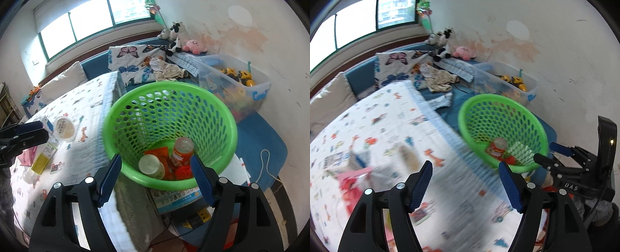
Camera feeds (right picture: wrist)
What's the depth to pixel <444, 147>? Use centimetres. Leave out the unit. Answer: 25.2
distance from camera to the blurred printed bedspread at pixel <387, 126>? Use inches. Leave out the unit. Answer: 10.9
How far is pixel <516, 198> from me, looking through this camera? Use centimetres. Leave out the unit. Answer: 6.9
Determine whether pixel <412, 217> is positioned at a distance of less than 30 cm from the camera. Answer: Yes.
